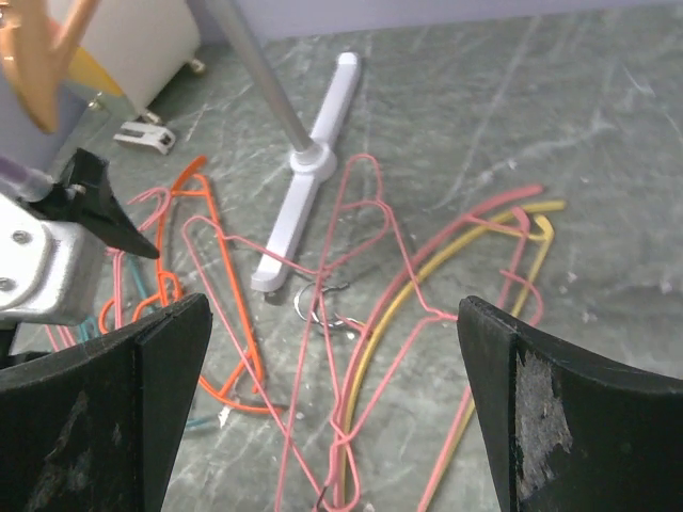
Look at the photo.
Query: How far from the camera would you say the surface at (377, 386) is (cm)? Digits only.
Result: 41.4
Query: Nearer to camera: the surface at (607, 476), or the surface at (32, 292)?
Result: surface at (607, 476)
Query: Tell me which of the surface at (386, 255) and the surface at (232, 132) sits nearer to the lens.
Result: surface at (386, 255)
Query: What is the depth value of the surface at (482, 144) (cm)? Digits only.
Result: 50.5
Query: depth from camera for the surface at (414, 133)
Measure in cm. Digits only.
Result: 54.1
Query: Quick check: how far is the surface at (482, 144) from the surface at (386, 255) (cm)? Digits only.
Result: 18.1
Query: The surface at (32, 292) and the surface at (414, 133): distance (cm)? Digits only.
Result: 46.2
